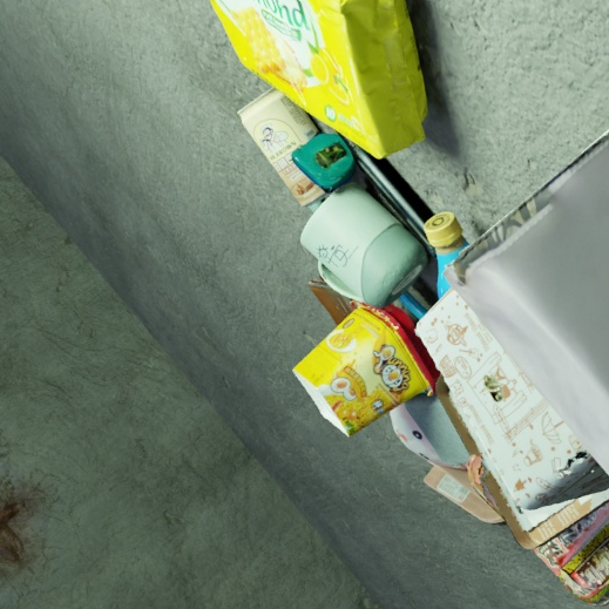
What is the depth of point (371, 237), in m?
1.038
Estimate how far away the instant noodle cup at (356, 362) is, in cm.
117.3
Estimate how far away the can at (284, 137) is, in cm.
108.2
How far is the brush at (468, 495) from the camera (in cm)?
137.2
